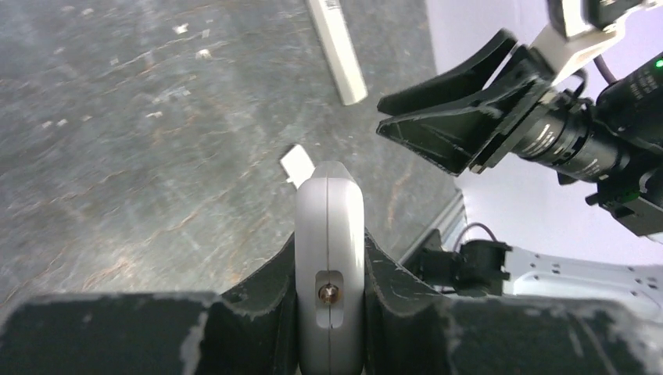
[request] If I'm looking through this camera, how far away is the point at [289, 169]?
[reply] 14.2 inches.
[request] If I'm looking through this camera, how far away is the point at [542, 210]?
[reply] 29.9 inches.
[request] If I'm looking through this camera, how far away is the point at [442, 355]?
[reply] 1.5 inches.
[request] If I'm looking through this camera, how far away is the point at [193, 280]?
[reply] 10.7 inches.
